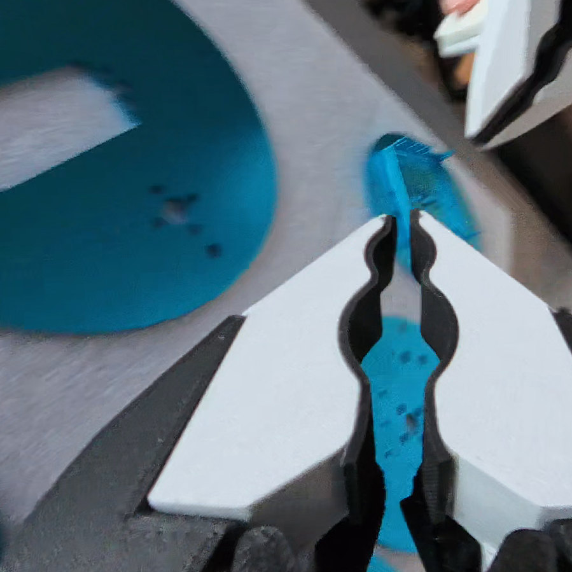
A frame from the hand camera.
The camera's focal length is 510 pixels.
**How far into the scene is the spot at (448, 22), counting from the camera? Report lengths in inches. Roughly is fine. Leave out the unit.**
8

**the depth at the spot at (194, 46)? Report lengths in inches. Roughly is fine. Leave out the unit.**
7

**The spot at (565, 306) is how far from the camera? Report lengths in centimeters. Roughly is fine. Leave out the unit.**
30

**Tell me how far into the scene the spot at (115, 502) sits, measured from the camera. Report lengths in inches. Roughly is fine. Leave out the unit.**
3

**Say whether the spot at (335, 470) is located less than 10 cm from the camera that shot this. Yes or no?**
yes

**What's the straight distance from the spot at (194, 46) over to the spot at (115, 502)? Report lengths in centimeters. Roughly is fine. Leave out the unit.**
15

